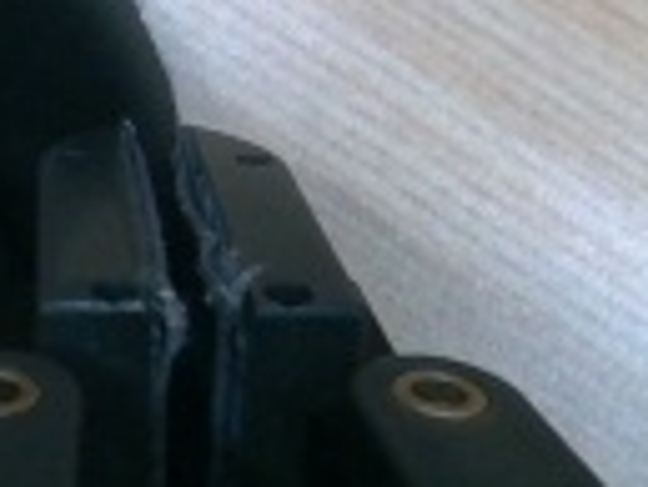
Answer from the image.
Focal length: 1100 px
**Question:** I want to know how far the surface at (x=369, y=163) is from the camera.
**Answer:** 12.0 cm.

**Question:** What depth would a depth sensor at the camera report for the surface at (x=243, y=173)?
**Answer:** 9.1 cm.

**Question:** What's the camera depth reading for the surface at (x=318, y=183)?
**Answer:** 11.9 cm.

